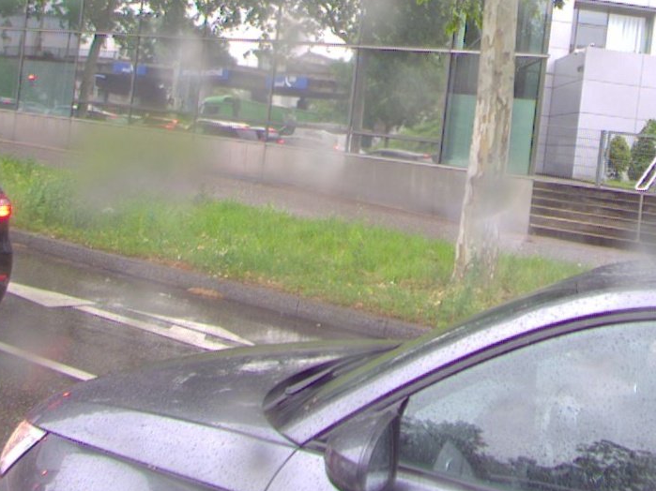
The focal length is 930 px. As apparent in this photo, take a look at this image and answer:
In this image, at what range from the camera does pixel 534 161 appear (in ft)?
62.3

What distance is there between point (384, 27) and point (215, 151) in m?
7.87

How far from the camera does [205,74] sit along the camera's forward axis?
80.6 feet

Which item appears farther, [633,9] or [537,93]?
[633,9]

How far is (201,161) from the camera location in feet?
80.6

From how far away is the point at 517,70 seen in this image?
9663 millimetres

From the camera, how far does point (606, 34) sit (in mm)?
43162

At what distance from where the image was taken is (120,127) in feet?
87.6

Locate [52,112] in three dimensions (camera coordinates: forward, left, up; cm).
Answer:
(2859, 819, 388)

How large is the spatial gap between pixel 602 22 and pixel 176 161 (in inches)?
1062

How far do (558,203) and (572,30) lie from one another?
25.0 metres

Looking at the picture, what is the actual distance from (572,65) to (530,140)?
2112cm

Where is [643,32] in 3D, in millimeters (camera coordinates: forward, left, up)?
(43399, -15471, 10011)

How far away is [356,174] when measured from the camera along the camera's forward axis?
21.8 meters

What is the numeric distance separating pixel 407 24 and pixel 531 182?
1100 cm

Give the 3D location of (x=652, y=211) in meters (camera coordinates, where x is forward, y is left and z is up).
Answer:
(18.51, -6.71, 0.67)

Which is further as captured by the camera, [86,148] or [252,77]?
[86,148]

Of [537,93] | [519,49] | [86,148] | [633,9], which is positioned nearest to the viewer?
[519,49]

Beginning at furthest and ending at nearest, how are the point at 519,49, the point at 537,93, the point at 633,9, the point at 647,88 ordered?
1. the point at 633,9
2. the point at 647,88
3. the point at 537,93
4. the point at 519,49

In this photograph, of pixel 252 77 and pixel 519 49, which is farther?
pixel 252 77

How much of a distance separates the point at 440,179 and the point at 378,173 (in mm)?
1660

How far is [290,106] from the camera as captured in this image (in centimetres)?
2305

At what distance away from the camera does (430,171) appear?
20.6 meters
